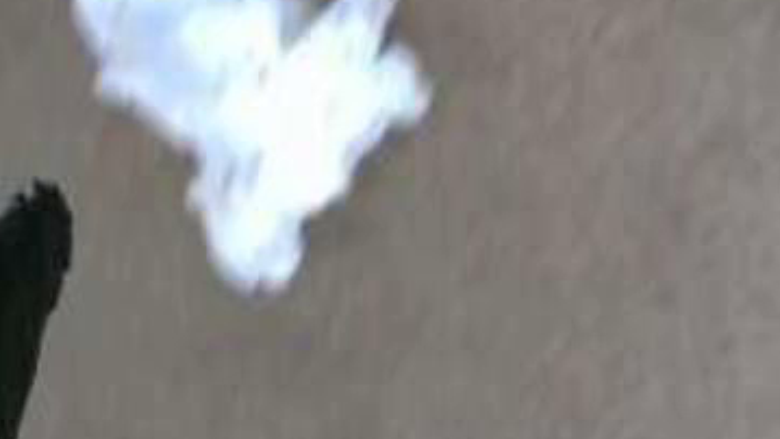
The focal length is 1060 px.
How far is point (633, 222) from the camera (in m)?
0.328
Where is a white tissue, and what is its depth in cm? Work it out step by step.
Pixel: (274, 90)
Opposite edges: (152, 127), (411, 53)
Size in pixels = sqrt((411 - 152)^2 + (127 - 53)^2) = 269 px
Physical size ≈ 7.5 cm
Distance = focal length * physical size / size in pixels = 1060 * 7.5 / 269 = 29.6 cm
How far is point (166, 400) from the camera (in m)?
0.305
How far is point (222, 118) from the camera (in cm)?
29.7
